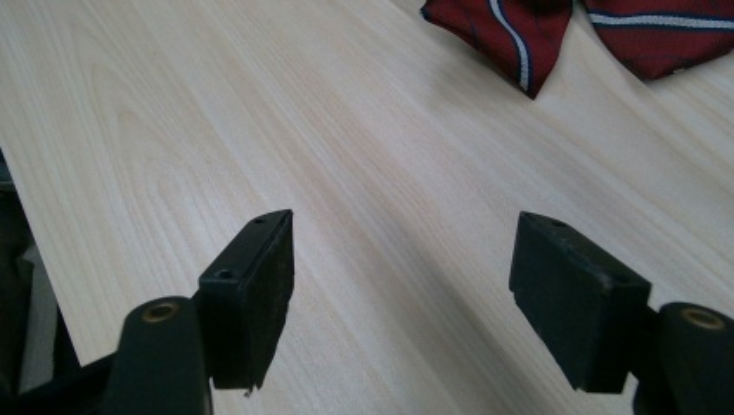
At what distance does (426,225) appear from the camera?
0.155m

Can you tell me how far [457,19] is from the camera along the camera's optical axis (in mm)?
147

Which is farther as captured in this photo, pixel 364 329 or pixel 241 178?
pixel 241 178

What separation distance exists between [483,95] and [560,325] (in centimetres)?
11.6

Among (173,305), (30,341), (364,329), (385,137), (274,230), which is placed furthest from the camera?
(30,341)

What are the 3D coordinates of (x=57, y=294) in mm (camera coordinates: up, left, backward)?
(-41, 146, -176)

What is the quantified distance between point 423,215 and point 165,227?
120mm

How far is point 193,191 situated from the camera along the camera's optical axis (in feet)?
0.590

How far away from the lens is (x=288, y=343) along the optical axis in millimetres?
151

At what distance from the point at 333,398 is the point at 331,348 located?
0.018 metres

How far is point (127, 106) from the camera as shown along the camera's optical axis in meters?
0.202

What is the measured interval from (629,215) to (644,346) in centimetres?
9.7

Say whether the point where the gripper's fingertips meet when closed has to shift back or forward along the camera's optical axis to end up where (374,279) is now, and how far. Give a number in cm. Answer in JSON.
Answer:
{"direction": "forward", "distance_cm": 4.0}

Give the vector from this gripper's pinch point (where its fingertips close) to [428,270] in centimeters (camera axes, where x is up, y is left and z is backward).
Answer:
(-1.9, -1.6, -3.7)

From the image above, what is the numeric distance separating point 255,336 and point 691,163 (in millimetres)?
168

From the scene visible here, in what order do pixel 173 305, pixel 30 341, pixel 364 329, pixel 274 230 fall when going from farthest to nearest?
pixel 30 341
pixel 364 329
pixel 274 230
pixel 173 305

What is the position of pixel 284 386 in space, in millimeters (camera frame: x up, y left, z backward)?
(-70, 32, -147)

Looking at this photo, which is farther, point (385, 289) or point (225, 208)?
point (225, 208)

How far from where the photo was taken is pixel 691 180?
0.142 m

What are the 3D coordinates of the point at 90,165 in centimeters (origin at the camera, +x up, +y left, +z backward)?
(2.2, 14.4, -19.5)

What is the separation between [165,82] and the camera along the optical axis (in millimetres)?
202

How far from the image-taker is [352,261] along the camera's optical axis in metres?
0.156

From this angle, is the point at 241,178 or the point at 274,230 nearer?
the point at 274,230

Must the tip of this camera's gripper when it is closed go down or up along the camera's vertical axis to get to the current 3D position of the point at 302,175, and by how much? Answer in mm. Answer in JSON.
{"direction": "up", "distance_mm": 21}

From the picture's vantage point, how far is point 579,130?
0.155 meters

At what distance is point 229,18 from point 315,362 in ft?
0.606

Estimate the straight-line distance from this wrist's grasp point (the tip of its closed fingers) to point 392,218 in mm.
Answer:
46
